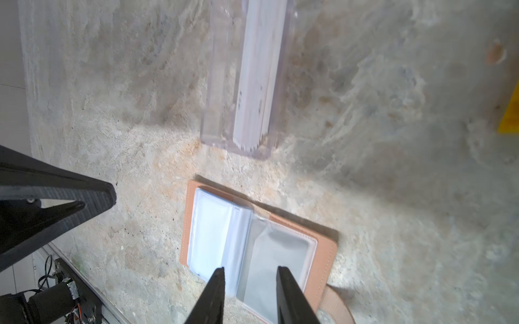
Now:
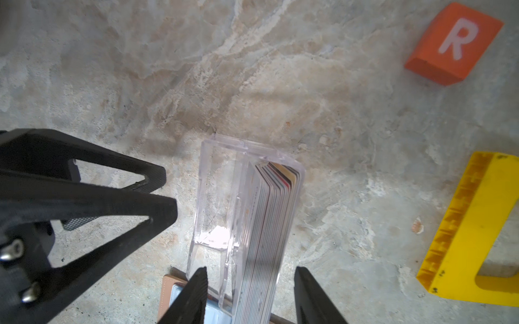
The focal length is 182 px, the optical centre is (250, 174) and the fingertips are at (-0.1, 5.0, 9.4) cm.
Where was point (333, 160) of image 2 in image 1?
[364, 1]
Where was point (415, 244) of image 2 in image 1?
[493, 81]
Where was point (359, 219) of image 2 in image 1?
[402, 67]
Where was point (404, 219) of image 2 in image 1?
[472, 48]
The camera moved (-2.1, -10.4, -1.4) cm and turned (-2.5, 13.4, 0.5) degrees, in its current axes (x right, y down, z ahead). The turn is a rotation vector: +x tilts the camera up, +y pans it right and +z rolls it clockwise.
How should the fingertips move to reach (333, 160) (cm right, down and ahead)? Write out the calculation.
Match in image 1: (364, 1)
Lens distortion: small
With the camera's turn undone = (364, 1) rotated by (2.5, -13.4, -0.5) degrees = (313, 5)
Parallax in y = 5 - 160 = -155 px
Pixels from centre = 5 - 174 = -169 px
Depth = (focal length * move down - pixels from centre * move ahead) / parallax = (182 * (-10.4) - (-169) * (-1.4)) / (-155) = (-1892.8 - 236.6) / (-155) = -2129.4 / (-155) = 13.7 cm
Right of the camera = (x - centre x) * depth / focal length = (333 - 250) * 13.7 / 182 = 6.2 cm
Down from the camera = (y - centre y) * depth / focal length = (160 - 174) * 13.7 / 182 = -1.1 cm
From the fingertips = (right, down, depth) - fingertips = (6.2, -1.1, 13.7) - (-0.1, 5.0, 9.4) = (6.3, -6.1, 4.3) cm
If I closed now, would that point be between the fingertips? no
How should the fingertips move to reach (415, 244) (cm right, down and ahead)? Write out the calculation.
Match in image 1: (493, 81)
Lens distortion: small
With the camera's turn undone = (493, 81) rotated by (2.5, -13.4, -0.5) degrees = (404, 91)
Parallax in y = 91 - 244 = -153 px
Pixels from centre = 91 - 174 = -83 px
Depth = (focal length * move down - pixels from centre * move ahead) / parallax = (182 * (-10.4) - (-83) * (-1.4)) / (-153) = (-1892.8 - 116.2) / (-153) = -2009 / (-153) = 13.1 cm
Right of the camera ~ 11.9 cm
Down from the camera ~ 4.7 cm
From the fingertips = (right, down, depth) - fingertips = (11.9, 4.7, 13.1) - (-0.1, 5.0, 9.4) = (12.0, -0.3, 3.7) cm
If I closed now, would that point be between the fingertips? no
